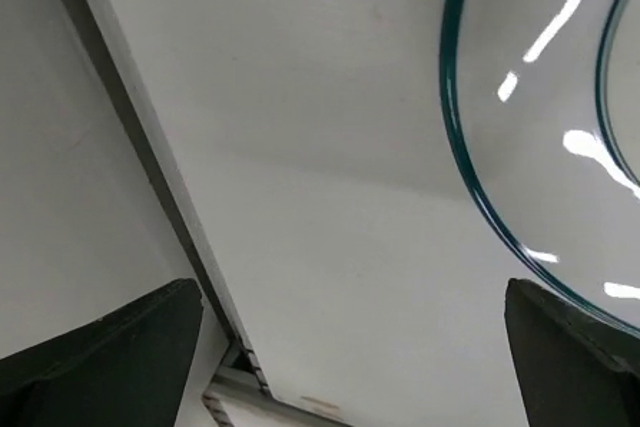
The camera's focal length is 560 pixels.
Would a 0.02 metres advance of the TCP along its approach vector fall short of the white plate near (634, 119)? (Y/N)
Y
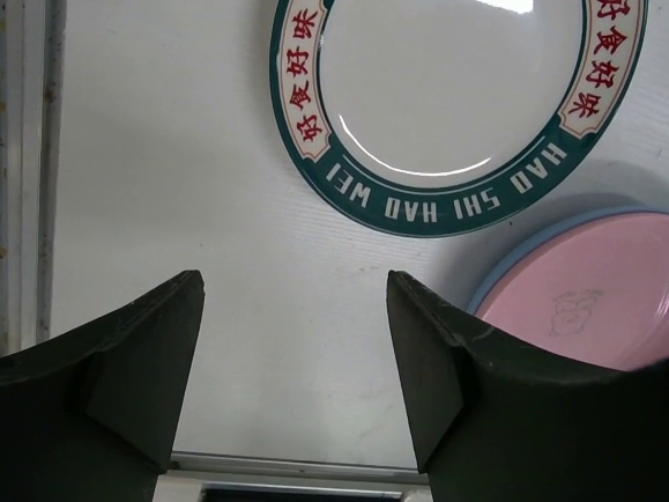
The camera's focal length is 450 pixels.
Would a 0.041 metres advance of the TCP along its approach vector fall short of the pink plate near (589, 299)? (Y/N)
Y
